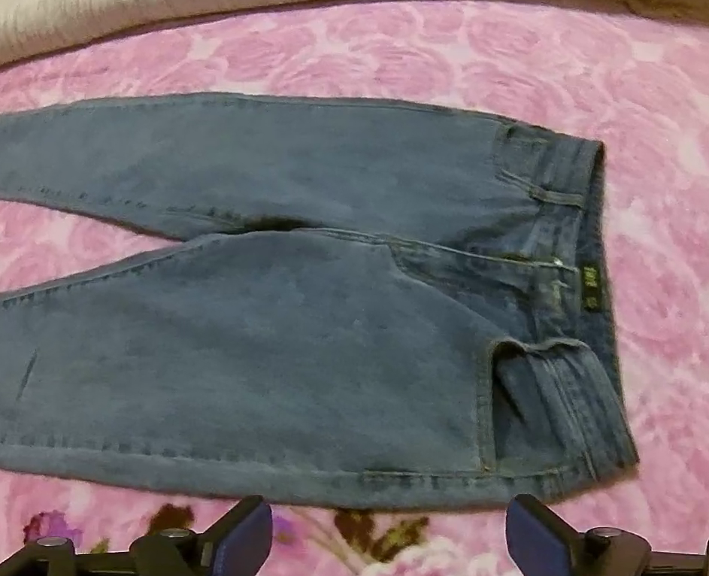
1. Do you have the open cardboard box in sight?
No
